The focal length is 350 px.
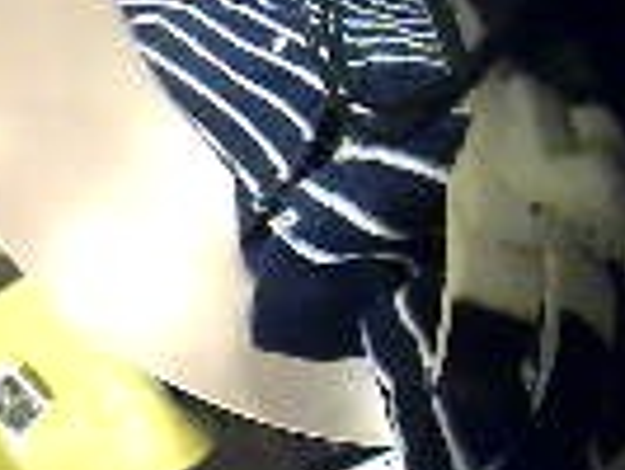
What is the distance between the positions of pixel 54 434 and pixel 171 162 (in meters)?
0.637

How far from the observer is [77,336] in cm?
55.5

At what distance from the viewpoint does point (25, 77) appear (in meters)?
0.292

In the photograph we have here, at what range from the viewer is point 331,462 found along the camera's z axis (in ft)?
1.269

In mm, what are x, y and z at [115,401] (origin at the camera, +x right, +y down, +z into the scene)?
(-339, 306, 551)

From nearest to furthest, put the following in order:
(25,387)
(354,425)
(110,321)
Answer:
(110,321), (354,425), (25,387)

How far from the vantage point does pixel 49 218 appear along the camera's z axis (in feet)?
0.918

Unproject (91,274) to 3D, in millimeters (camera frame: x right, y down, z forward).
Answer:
(-188, 27, 281)

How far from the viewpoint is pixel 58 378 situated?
537mm

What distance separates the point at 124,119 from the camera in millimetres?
302

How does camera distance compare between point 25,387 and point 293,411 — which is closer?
point 293,411

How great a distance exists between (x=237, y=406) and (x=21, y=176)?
1.001 feet

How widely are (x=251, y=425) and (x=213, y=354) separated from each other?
2.901 ft

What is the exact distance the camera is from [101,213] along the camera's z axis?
11.36 inches

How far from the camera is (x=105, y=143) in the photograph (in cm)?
29.7

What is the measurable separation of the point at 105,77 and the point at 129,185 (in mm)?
110

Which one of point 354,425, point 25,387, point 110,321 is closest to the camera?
point 110,321

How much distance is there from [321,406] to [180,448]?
0.426m

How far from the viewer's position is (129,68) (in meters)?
0.308

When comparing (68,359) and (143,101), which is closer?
(143,101)

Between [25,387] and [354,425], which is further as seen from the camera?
[25,387]

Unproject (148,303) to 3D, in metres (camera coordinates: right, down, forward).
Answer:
(-0.135, 0.055, 0.288)

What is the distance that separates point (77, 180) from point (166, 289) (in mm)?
132
